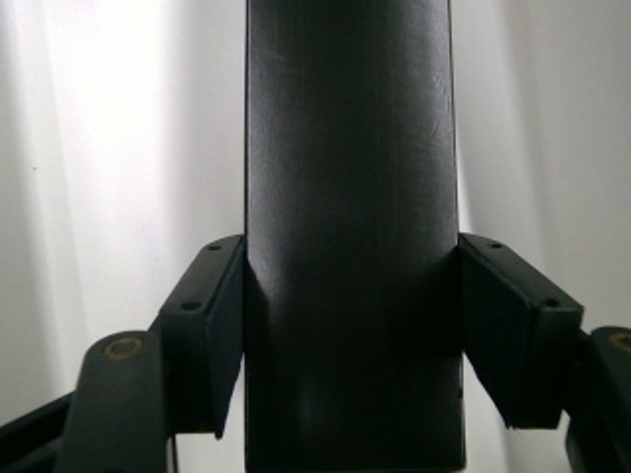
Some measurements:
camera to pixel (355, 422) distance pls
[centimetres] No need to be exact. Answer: I'd say 8 centimetres.
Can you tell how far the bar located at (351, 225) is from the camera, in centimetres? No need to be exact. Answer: 8 centimetres from the camera.
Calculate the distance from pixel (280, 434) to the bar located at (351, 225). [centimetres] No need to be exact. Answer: Close to 4 centimetres.
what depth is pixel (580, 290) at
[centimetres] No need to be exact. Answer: I'd estimate 15 centimetres.
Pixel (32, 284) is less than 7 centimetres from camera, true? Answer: no
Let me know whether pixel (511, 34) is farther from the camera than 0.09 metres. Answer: yes
